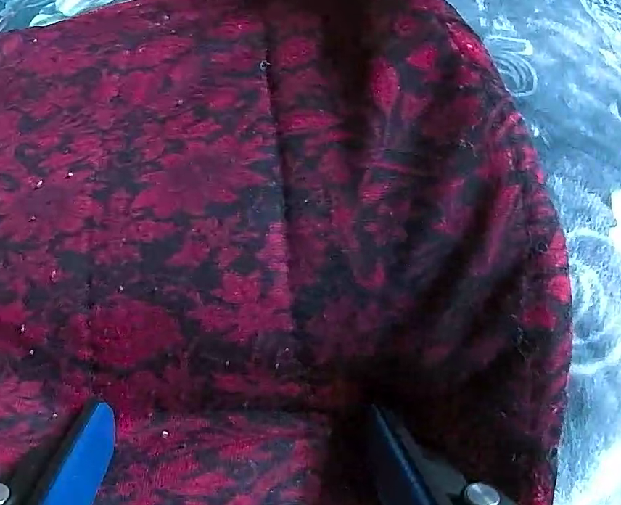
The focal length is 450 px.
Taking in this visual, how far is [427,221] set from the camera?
0.332ft

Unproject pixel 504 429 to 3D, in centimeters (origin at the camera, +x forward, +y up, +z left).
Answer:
(8.9, -3.8, -4.5)

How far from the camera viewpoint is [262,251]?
10.8 cm

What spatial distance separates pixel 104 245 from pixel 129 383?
0.04m

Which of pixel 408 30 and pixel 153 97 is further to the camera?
pixel 153 97

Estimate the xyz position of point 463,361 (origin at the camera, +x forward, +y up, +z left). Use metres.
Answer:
(0.096, -0.024, -0.036)

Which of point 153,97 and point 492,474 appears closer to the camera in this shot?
point 492,474

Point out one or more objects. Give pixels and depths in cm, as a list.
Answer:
- red knit garment [163, 247]: 11.0 cm

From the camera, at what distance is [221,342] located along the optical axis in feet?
0.34

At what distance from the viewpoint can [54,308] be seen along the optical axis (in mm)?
105

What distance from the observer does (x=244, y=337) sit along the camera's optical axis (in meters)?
0.10

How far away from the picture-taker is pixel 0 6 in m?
0.46

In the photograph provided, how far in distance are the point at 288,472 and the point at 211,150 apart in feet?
0.29

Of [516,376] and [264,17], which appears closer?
[516,376]

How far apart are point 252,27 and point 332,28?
3.5 centimetres

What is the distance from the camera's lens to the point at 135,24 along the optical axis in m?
0.16

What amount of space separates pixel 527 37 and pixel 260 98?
22.1 centimetres

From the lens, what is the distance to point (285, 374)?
0.10 metres
